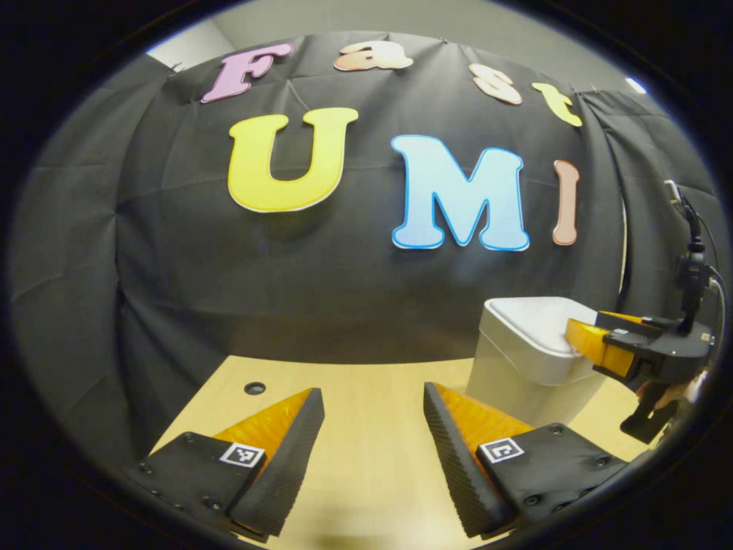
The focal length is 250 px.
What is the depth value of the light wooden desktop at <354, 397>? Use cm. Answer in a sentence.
The z-distance from the camera to the light wooden desktop at <354, 397> is 47.8 cm.
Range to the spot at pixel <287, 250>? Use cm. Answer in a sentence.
Measured from the camera, the spot at pixel <287, 250> is 53.7 cm away.
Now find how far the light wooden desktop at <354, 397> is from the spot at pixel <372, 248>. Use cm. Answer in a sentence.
Taking depth into account, the spot at pixel <372, 248> and the light wooden desktop at <354, 397> are 38.9 cm apart.
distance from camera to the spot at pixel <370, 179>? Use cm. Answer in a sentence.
Along the camera's viewing axis, the spot at pixel <370, 179> is 51.8 cm out.
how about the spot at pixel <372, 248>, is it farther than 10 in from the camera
Yes
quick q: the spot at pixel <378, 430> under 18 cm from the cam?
No
